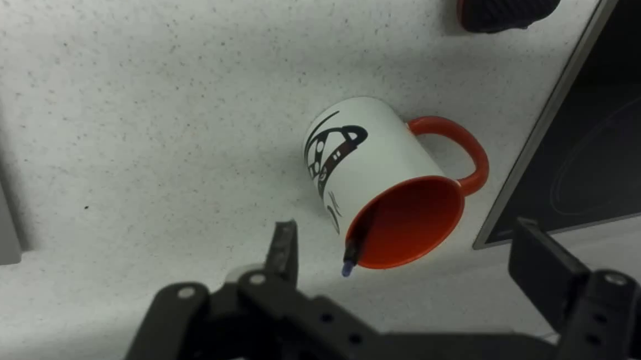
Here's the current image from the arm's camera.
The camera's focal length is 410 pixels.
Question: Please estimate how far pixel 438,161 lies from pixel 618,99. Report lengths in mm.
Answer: 192

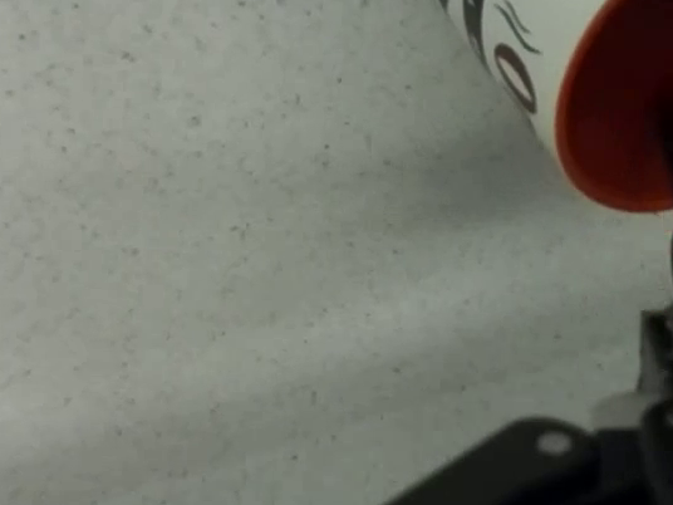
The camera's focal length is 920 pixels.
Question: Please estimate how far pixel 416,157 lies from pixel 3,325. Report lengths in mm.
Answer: 145

